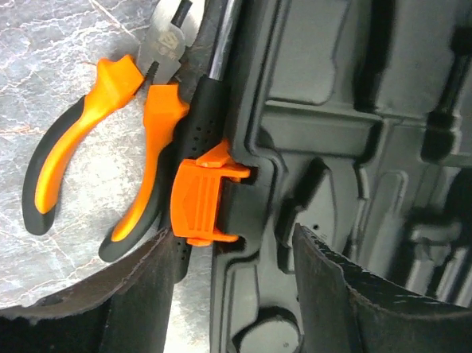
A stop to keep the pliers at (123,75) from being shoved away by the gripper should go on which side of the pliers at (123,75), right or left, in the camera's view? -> left
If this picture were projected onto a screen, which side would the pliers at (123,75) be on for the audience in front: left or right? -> left
